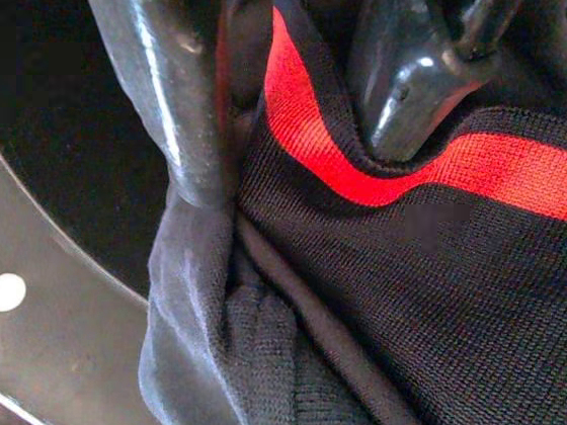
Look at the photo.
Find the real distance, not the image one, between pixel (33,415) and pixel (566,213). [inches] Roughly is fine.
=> 10in.
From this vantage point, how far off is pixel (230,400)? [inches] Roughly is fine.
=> 3in.
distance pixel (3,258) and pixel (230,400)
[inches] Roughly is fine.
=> 8in.
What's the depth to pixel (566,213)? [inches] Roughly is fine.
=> 3in.
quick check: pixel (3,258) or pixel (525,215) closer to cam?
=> Pixel (525,215).
